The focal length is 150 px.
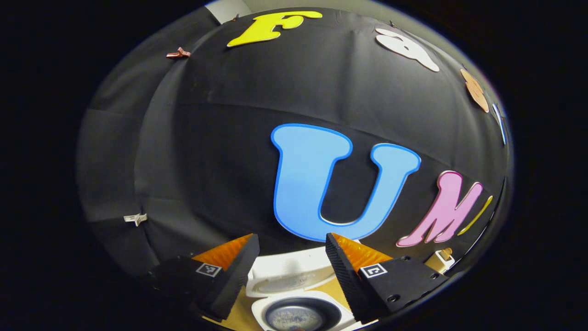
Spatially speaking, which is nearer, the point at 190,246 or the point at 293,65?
the point at 293,65

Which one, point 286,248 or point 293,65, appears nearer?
point 293,65

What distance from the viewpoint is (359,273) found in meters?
0.063

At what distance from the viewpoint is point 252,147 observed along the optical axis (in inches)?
12.20

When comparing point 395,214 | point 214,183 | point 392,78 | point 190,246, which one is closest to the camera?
point 392,78

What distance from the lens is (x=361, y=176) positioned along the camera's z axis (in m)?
0.277

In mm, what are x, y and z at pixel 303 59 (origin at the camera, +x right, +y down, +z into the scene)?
(22, -279, 241)

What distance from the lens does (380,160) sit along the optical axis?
25.7 centimetres

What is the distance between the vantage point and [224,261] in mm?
79

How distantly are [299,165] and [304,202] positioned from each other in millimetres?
96

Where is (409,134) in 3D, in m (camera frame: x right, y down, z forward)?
(0.243, -0.083, 0.230)

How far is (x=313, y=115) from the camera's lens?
26.9 centimetres

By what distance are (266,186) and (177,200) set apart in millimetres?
361

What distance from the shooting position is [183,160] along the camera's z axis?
0.368 metres

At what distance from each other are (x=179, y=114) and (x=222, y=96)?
0.625 feet

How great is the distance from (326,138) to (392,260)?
9.76 inches

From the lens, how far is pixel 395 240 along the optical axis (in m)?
0.304
